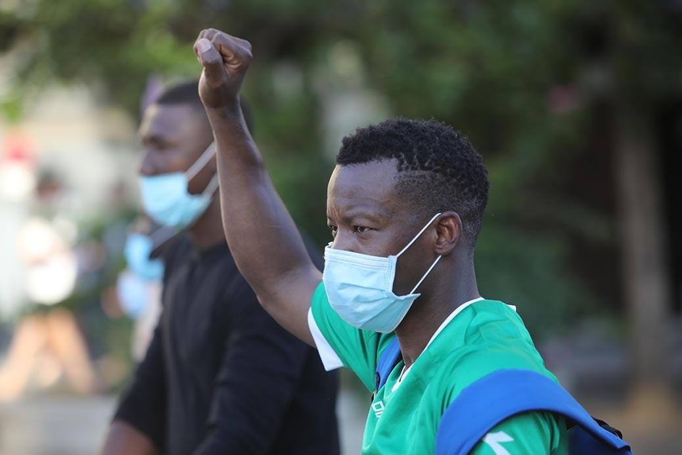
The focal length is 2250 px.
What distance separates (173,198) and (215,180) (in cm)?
15

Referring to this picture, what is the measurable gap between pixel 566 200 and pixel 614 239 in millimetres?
1914

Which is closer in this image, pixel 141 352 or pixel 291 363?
pixel 291 363

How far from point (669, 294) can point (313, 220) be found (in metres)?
8.73

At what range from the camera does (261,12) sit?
1739 cm

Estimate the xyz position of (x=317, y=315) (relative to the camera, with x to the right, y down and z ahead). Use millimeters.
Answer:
(-56, 204, 5223)

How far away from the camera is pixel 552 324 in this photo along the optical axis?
1786 centimetres

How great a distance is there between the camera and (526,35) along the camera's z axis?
15.6 metres

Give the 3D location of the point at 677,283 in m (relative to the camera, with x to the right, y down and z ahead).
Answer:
(4.08, 0.68, 27.24)

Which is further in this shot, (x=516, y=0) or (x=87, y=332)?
(x=87, y=332)

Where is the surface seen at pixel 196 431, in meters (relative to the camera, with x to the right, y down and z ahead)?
(-0.42, 0.60, 6.60)

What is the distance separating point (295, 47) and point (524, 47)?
4.48 m

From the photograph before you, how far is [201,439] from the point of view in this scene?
6.57 metres

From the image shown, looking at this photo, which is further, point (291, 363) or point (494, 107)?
point (494, 107)

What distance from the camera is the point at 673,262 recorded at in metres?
27.2

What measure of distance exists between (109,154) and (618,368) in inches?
715

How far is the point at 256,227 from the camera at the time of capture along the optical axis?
5383 millimetres

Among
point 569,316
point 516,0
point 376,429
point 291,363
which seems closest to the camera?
point 376,429

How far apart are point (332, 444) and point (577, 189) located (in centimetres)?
1968

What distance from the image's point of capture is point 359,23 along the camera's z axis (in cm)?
1672

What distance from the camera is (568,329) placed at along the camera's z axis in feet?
62.2

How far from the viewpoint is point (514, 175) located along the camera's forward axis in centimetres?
1633

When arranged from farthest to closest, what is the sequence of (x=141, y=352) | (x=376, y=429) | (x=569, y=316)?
(x=569, y=316), (x=141, y=352), (x=376, y=429)
